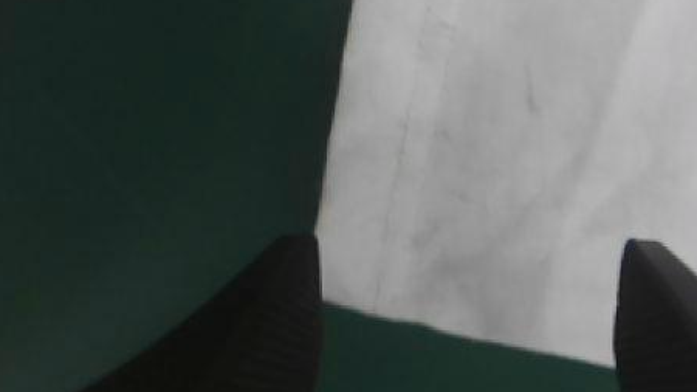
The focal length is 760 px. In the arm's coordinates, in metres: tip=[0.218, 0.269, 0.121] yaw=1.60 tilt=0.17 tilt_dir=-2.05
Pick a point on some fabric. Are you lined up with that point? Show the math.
Fabric: at (652, 11)
Spot straight below the gripper: (490, 208)
Offset right in the image ≈ 0.028 m
Offset up in the image ≈ 0.040 m
Image right, in the arm's axes = (cos(yaw), sin(yaw)) = (cos(1.60), sin(1.60)) = (-0.029, 1.000)
Image up, in the arm's axes = (-sin(yaw), cos(yaw)) = (-1.000, -0.029)
Move = offset right · image right + offset up · image up = 0.028 · (-0.029, 1.000) + 0.040 · (-1.000, -0.029) = (-0.041, 0.027) m
Goal = tip + move = (0.218, 0.269) + (-0.041, 0.027) = (0.177, 0.296) m
Distance to move = √((-0.041)² + 0.027²) = 0.049 m
Lined up (within 0.02 m)? 0.049 ≥ 0.02, so no
